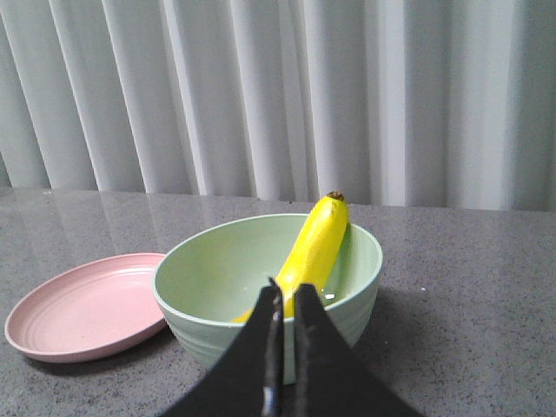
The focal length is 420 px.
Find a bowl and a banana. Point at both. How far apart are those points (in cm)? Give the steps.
Bowl: pixel (211, 278), depth ≈ 43.6 cm
Banana: pixel (311, 258), depth ≈ 39.8 cm
Offset in the image plane ≈ 10.3 cm
Depth offset = 43.6 - 39.8 = 3.8 cm
Straight-line distance = √(offset in the image plane² + depth offset²) = √(10.3² + 3.8²) = 11.0 cm
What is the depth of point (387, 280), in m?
0.495
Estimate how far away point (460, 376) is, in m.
0.347
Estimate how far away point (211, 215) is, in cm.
76.8
